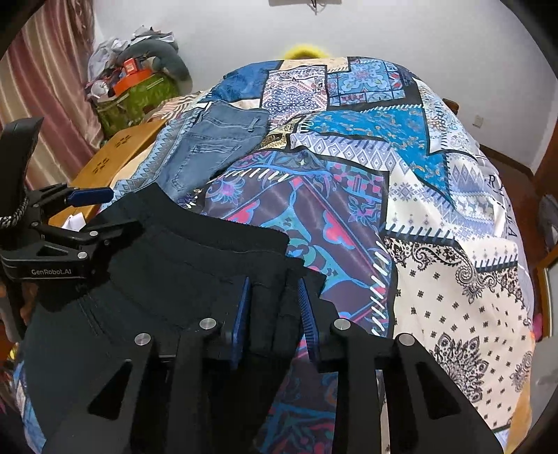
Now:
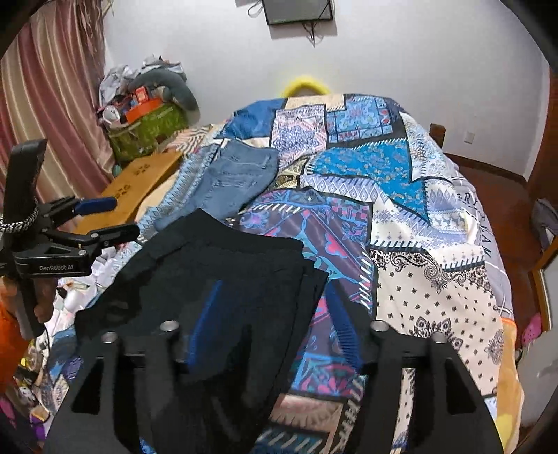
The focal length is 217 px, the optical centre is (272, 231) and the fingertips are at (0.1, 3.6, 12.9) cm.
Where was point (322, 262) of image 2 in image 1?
[317, 254]
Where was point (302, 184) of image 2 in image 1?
[293, 144]
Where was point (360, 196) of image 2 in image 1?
[371, 162]
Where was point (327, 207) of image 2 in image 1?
[327, 175]
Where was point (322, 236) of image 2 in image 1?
[318, 215]
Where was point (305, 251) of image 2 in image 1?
[293, 236]
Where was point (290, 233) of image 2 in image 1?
[273, 210]
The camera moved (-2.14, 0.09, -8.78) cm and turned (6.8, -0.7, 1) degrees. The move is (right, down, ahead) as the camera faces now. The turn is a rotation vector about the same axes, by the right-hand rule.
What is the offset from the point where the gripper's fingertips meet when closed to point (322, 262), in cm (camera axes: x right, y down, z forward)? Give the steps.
In image 1: (317, 254)
Lens distortion: small
With the camera's turn undone = (317, 254) rotated by (-6.8, 0.7, -1) degrees = (321, 280)
Parallax in y = 280 - 262 = 18 px
Pixels from centre = 280 - 231 = 49 px
Depth = (focal length × move down - pixels from centre × move ahead) / parallax = (217 × 0.09 - 49 × (-8.78)) / 18 = (19.53 - (-430.22)) / 18 = 449.75 / 18 = 25.0 cm
Right of the camera ≈ 6.0 cm
Down from the camera ≈ 3.6 cm
From the fingertips = (right, down, depth) - fingertips = (6.0, 3.6, 25.0) - (0.1, 3.6, 12.9) = (5.9, 0.0, 12.1) cm
Between the fingers? no
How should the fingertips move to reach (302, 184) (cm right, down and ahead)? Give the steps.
In image 1: (293, 144)
Lens distortion: too large to triangulate
Depth by eye ≈ 33.6 cm
Right of the camera ≈ 4.8 cm
Down from the camera ≈ -7.4 cm
From the fingertips = (right, down, depth) - fingertips = (4.8, -7.4, 33.6) - (0.1, 3.6, 12.9) = (4.7, -11.0, 20.7) cm
Between the fingers? no
